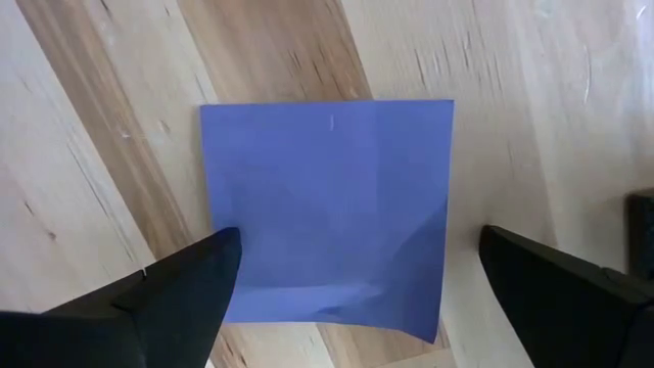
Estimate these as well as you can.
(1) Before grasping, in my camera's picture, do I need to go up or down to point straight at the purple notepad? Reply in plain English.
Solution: To aim directly at the purple notepad, the end effector must shift, in its own camera frame, up.
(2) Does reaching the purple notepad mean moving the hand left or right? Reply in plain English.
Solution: For alignment with the purple notepad, the direction of travel is left.
